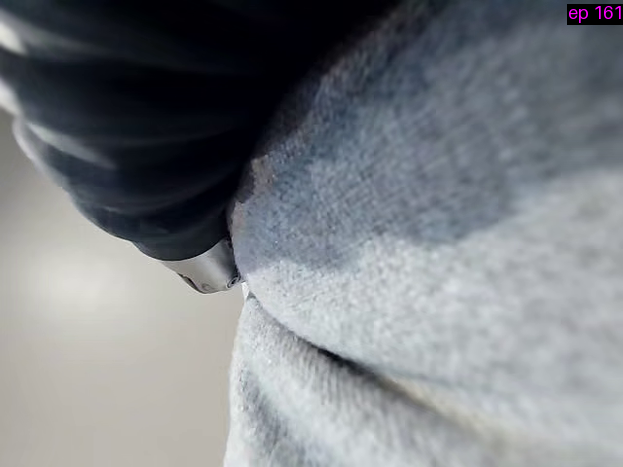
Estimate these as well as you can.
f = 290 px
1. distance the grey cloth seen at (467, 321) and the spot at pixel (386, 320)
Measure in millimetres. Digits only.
13
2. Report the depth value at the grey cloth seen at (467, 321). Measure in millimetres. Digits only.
43
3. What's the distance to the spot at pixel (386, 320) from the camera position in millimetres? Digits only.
53
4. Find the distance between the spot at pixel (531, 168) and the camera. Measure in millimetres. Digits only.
38
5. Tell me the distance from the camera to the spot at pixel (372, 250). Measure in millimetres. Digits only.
53
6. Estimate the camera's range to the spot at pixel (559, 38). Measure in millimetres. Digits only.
33
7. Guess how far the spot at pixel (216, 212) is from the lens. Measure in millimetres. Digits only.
71
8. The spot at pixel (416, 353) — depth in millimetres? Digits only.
49
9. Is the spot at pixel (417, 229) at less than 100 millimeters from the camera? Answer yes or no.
Yes.
